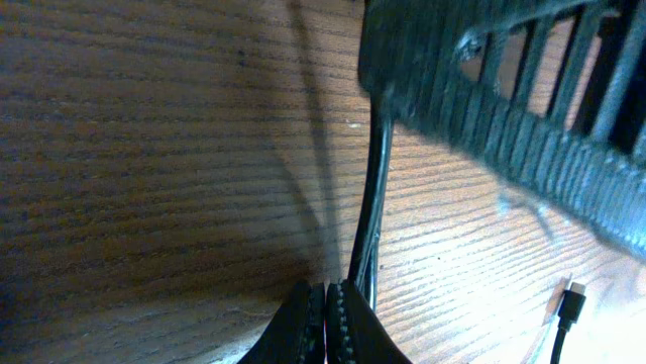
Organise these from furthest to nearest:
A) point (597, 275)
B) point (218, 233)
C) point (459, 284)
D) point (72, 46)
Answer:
point (597, 275) > point (459, 284) > point (218, 233) > point (72, 46)

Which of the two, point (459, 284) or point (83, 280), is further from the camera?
point (459, 284)

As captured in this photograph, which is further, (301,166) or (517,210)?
(517,210)

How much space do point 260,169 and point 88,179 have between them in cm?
3.7

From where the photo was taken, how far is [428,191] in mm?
125

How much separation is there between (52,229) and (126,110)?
27 mm

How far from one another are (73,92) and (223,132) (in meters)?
0.030

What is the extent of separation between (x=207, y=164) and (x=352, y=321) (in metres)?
0.049

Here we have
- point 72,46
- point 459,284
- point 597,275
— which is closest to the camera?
point 72,46

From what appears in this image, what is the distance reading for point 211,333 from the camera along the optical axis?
85mm

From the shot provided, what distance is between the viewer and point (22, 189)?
0.061 metres

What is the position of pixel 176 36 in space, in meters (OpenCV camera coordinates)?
(-0.032, -0.032, 0.071)

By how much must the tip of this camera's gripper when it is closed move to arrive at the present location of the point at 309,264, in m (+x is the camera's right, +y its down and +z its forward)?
(-0.004, -0.009, 0.004)

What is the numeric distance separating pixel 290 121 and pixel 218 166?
22mm

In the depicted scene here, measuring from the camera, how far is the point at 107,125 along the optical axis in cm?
6.6

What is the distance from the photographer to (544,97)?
165 millimetres

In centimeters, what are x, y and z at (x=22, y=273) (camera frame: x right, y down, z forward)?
(-5.8, 1.7, 6.3)

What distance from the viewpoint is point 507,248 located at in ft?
0.546

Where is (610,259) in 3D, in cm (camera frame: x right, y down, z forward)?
(23.1, 6.2, 26.4)

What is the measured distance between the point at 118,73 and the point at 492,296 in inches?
7.08

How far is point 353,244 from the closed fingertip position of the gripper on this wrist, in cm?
1.9

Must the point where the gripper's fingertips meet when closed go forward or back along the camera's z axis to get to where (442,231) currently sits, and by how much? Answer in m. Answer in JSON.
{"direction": "forward", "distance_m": 0.039}

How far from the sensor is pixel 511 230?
0.543 feet

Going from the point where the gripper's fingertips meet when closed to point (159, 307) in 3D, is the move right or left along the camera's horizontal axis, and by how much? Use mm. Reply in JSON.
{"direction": "left", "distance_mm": 38}

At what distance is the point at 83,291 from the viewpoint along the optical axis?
6.8cm

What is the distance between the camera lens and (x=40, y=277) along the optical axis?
0.064 meters
